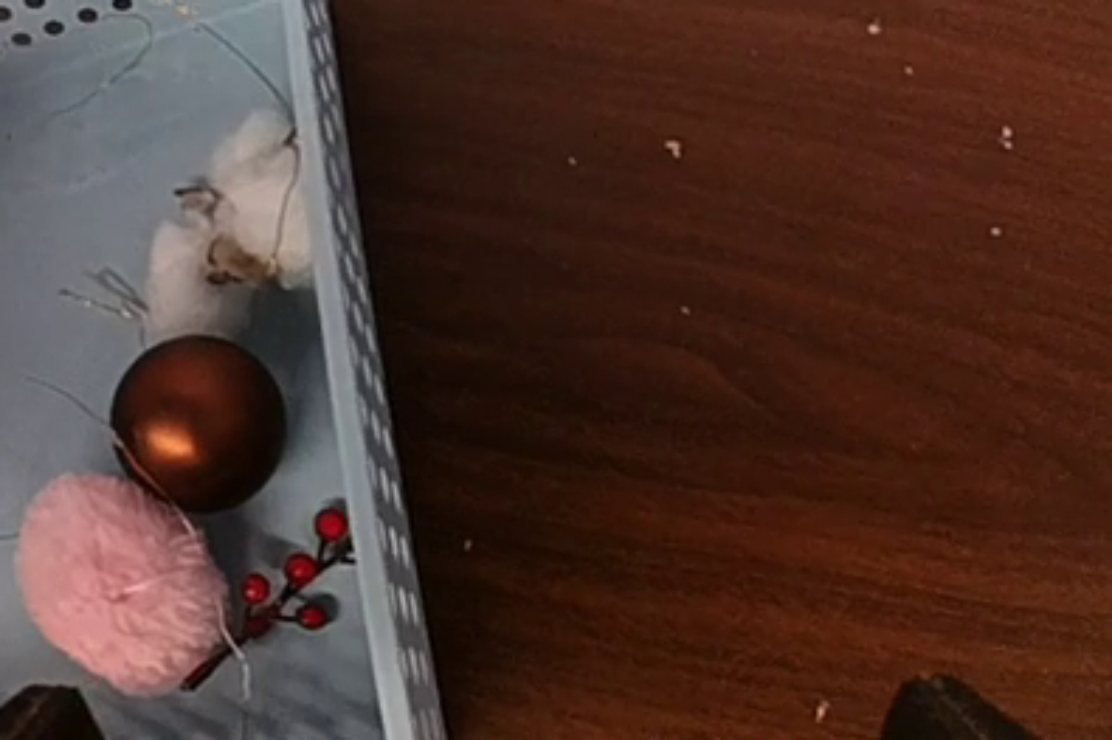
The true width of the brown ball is 2 inches.
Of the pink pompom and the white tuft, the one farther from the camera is the white tuft.
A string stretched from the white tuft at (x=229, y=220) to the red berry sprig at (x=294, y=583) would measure 4 inches.
